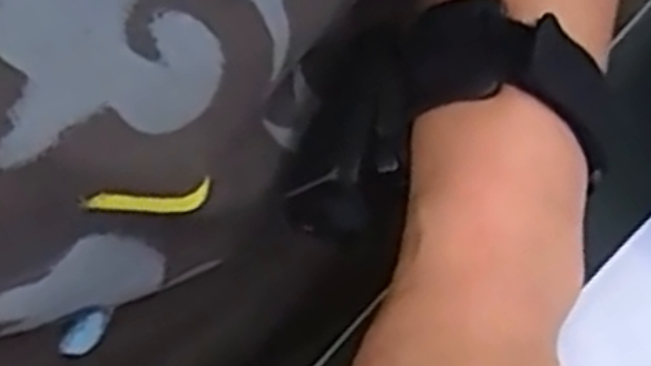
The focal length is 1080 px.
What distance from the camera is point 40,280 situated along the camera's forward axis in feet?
1.017

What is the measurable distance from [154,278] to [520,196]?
0.126 m

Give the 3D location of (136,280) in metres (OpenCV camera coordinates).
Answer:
(-0.057, 0.029, 0.336)

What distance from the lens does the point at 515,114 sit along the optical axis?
0.278 meters

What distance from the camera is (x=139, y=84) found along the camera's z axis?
26.7 centimetres

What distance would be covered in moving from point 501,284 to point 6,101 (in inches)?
4.88

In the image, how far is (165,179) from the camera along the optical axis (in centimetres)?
29.6

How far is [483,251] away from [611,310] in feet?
0.198

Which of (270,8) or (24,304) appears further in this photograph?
(24,304)

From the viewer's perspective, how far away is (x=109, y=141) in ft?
0.890

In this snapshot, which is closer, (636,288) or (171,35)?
(171,35)

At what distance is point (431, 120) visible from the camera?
29.0cm

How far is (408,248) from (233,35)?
0.070m

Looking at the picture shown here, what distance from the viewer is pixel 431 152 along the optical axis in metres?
0.283

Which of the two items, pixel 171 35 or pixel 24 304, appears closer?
pixel 171 35

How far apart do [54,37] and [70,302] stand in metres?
0.100

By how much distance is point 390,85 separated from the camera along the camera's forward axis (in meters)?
0.317

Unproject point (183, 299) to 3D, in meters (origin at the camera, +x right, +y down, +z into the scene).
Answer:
(-0.058, 0.048, 0.455)

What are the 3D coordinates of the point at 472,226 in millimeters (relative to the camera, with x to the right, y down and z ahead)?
(36, 11, 265)

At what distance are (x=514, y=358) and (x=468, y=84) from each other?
7.8cm

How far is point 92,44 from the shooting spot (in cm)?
25.6
